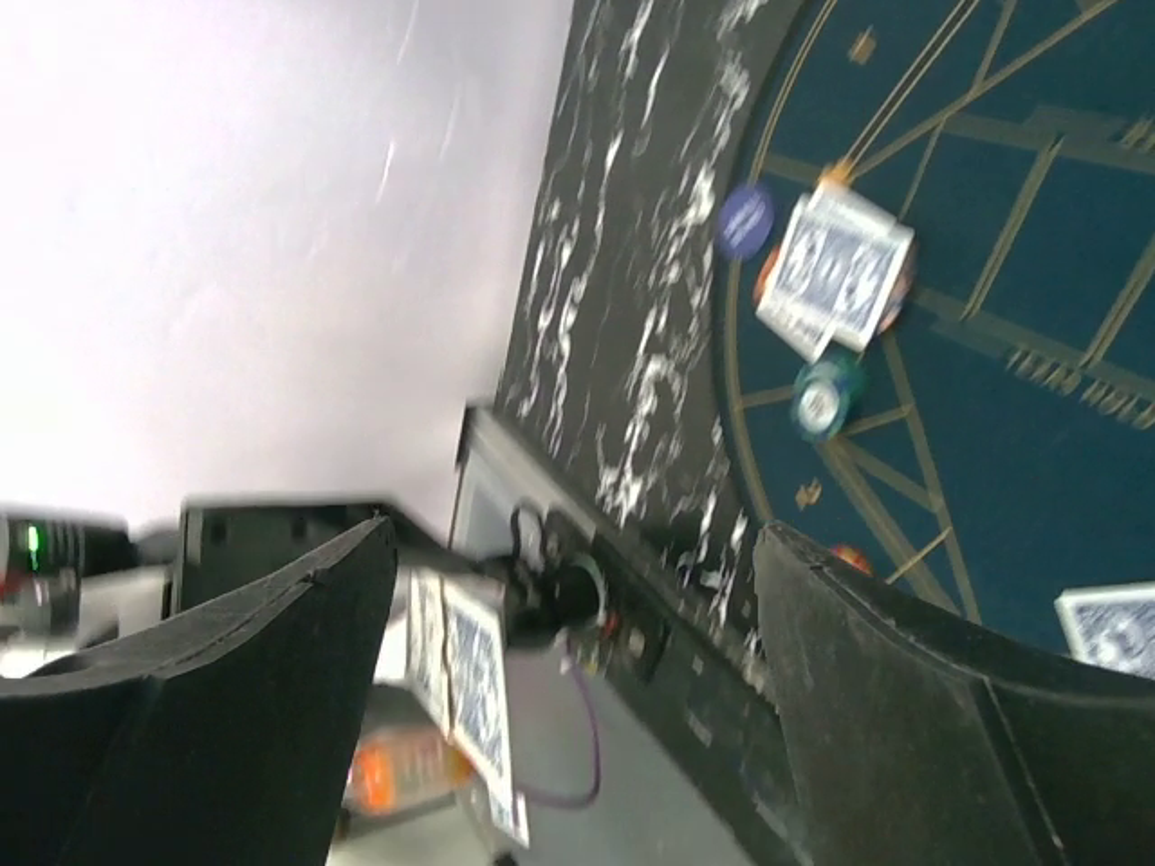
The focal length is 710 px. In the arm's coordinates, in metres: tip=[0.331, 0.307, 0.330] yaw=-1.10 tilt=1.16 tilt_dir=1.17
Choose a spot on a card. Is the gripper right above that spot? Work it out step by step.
Card: at (1108, 623)
Going straight down, the gripper lands at: (1134, 451)
Gap right in the image ~ -0.005 m
Gap up in the image ~ -0.082 m
Image right, in the arm's axes = (cos(yaw), sin(yaw)) = (cos(-1.10), sin(-1.10)) = (0.454, -0.891)
Image up, in the arm's axes = (-sin(yaw), cos(yaw)) = (0.891, 0.454)
Move = gap right * image right + gap up * image up = -0.005 * (0.454, -0.891) + (-0.082) * (0.891, 0.454) = (-0.075, -0.033) m
Target = tip + move = (0.331, 0.307) + (-0.075, -0.033) = (0.256, 0.274) m
Distance to move = sqrt((-0.075)**2 + (-0.033)**2) = 0.082 m
Lined up (within 0.02 m)? 0.082 >= 0.02, so no
